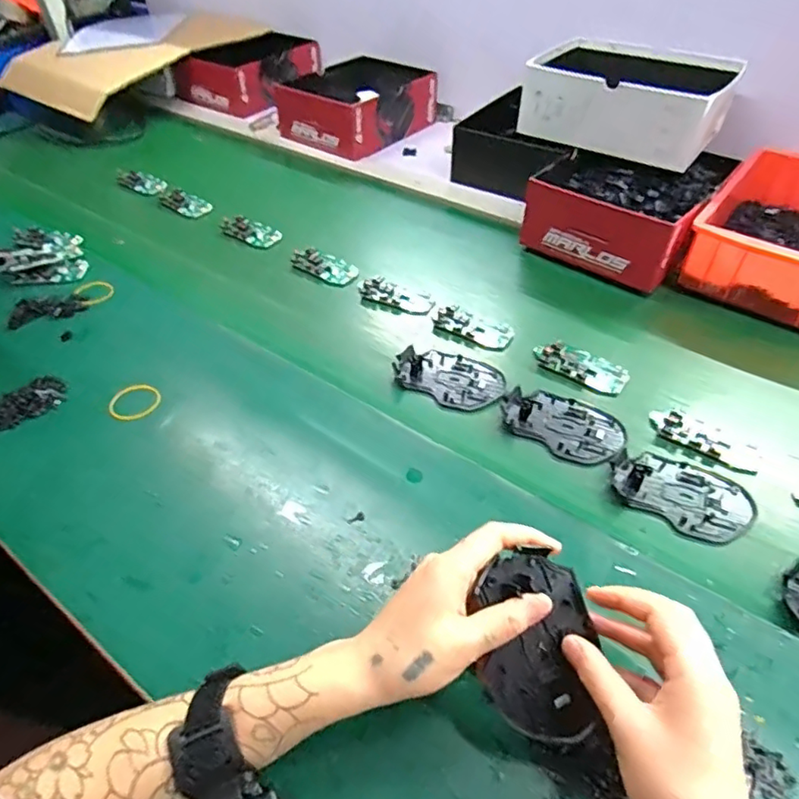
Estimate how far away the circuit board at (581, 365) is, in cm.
59.7
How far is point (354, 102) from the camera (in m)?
1.001
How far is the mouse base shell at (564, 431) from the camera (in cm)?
54.3
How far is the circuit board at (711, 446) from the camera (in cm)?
52.2
